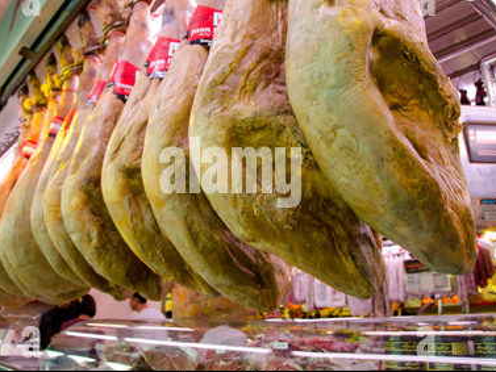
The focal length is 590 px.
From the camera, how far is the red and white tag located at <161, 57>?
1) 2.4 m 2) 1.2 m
2)
